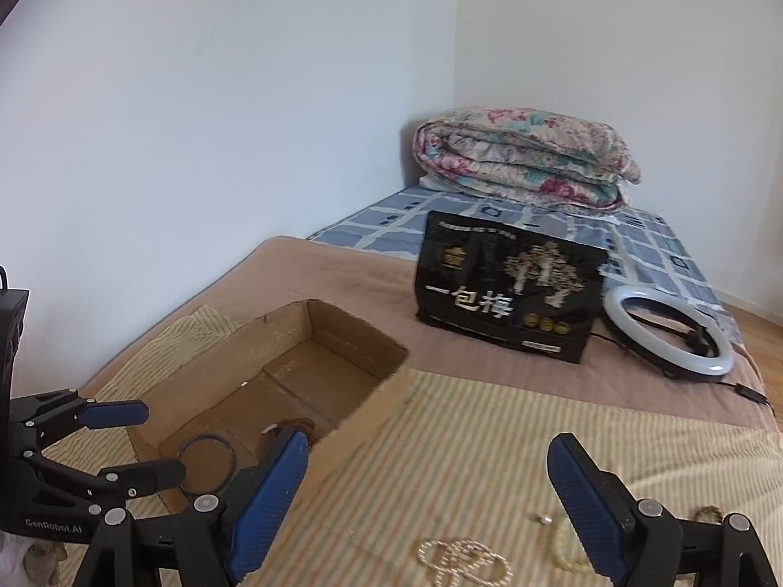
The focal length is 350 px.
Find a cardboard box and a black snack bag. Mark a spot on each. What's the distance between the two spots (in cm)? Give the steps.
Cardboard box: pixel (308, 360), depth ~ 40.0 cm
Black snack bag: pixel (505, 285), depth ~ 42.5 cm
Difference in the image plane ~ 25.4 cm
Depth difference = 42.5 - 40.0 = 2.5 cm
Straight-line distance = sqrt(difference in the image plane**2 + depth difference**2) = sqrt(25.4**2 + 2.5**2) = 25.5 cm
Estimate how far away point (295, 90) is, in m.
0.583
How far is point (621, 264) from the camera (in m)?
0.743
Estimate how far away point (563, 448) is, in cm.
9.9
